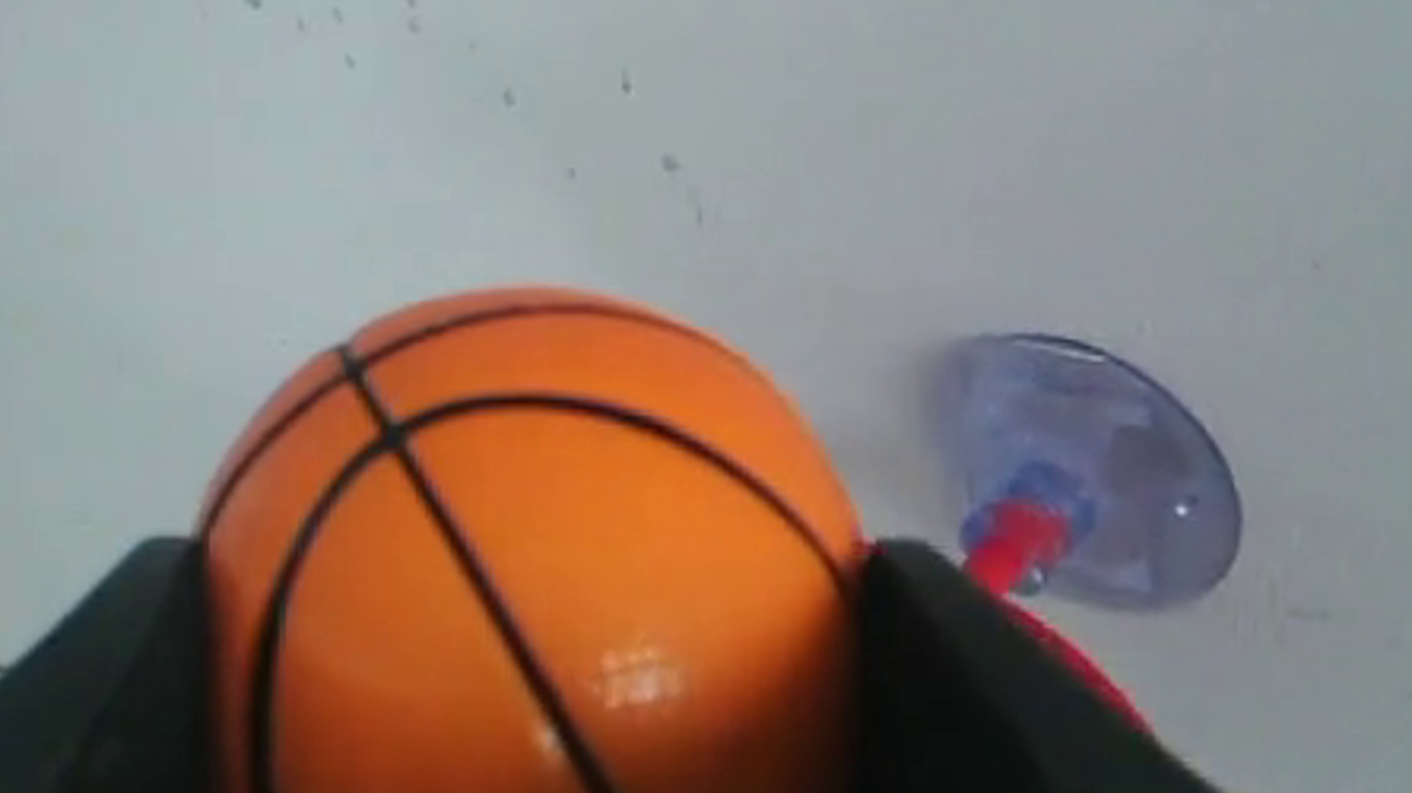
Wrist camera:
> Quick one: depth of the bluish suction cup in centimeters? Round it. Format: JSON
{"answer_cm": 20}
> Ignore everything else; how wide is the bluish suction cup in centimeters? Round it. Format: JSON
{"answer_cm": 4}
